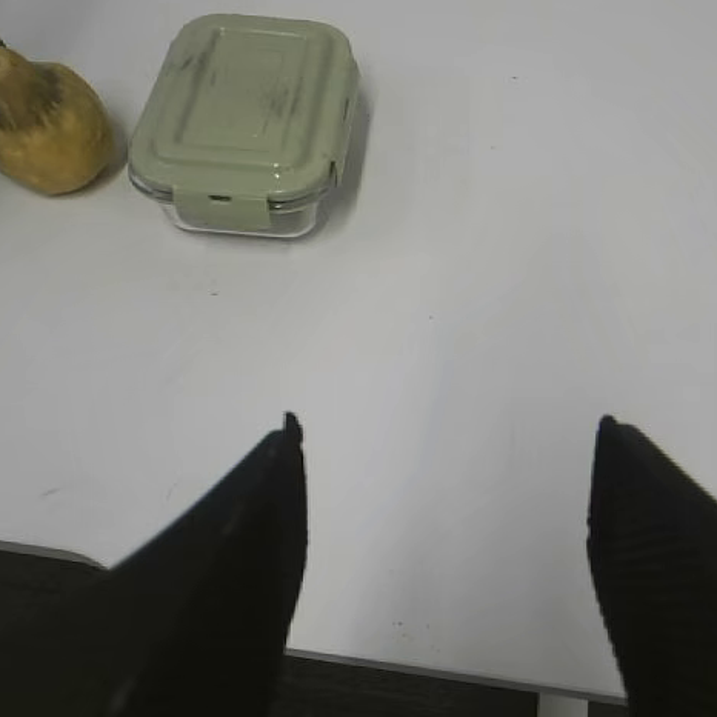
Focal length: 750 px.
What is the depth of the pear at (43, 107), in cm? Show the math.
Physical size ≈ 6.7 cm
Endpoints: (21, 184), (57, 63)
Size in pixels = √((57 - 21)² + (184 - 63)²) = 126 px
Depth = focal length × physical size / size in pixels = 750 × 6.7 / 126 = 39.9 cm
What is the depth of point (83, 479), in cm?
33.9
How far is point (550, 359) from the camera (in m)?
0.392
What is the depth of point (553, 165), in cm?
47.1
